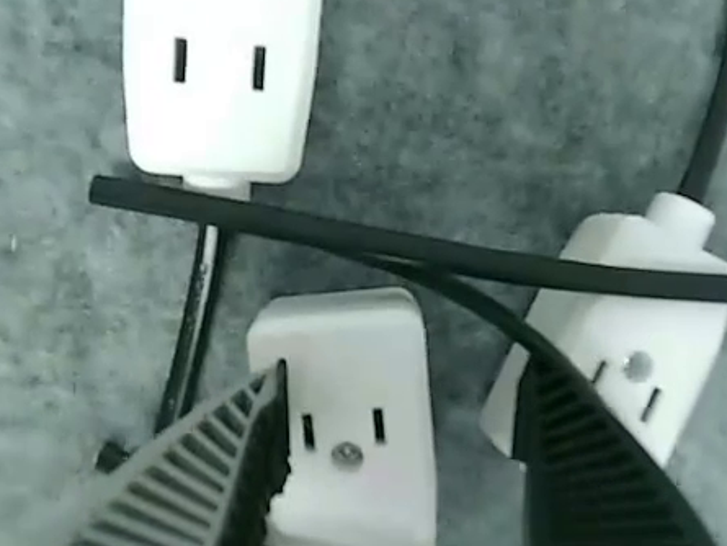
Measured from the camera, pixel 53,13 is 0.130m away.
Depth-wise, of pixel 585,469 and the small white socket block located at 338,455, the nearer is pixel 585,469.
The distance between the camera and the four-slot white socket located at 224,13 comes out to 0.119m.
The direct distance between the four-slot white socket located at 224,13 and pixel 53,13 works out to 0.035m.
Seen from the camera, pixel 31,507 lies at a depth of 0.160m.
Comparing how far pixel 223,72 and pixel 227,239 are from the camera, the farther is pixel 227,239.
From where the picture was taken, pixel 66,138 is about 0.136m away.
